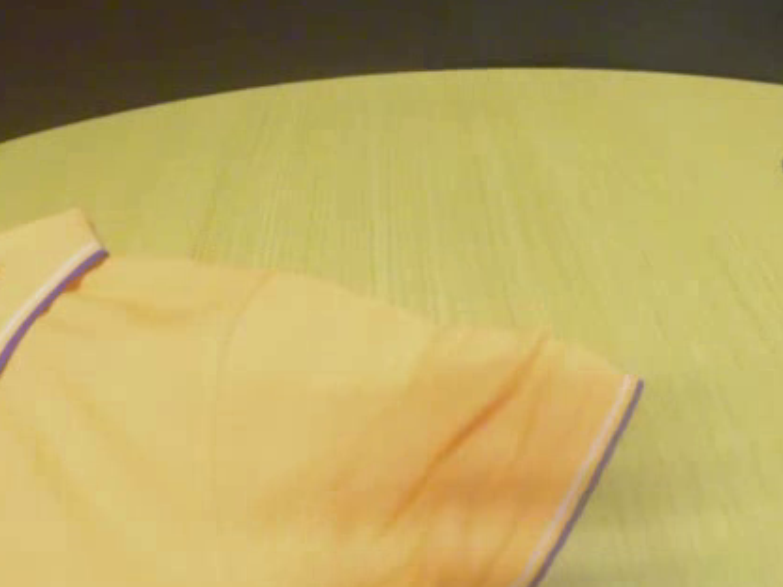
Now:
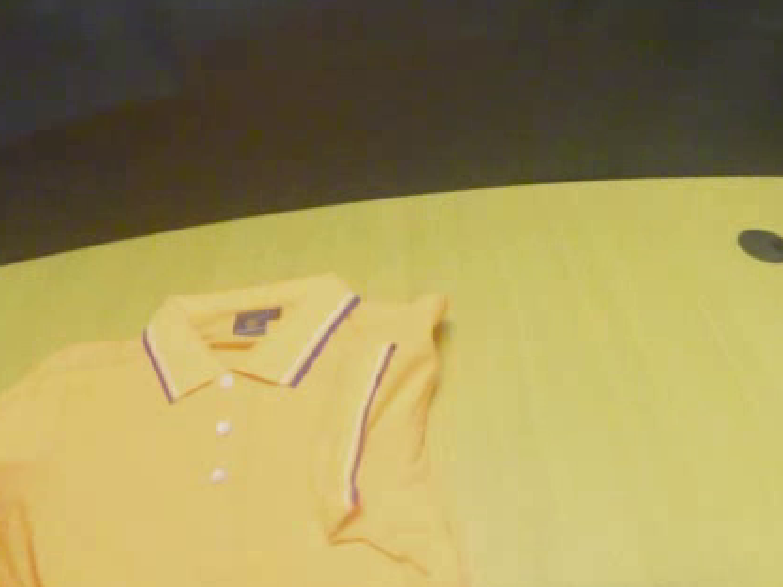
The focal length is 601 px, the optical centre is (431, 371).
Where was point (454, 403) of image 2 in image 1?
[192, 494]
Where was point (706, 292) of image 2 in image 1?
[736, 257]
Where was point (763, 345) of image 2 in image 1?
out of view
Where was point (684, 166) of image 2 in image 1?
[679, 61]
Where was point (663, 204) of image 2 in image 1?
[648, 109]
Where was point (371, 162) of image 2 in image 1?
[185, 39]
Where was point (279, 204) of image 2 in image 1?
[65, 111]
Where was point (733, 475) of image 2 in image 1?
out of view
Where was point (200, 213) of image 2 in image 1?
out of view
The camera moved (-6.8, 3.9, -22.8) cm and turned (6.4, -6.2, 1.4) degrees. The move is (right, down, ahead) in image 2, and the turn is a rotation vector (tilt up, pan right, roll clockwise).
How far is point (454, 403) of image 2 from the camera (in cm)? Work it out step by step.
Match in image 1: (192, 494)
Lens distortion: too large to triangulate
Depth ~ 39.7 cm
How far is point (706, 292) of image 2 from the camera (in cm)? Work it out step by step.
Match in image 1: (736, 257)
Lens distortion: too large to triangulate
Depth ~ 45.4 cm
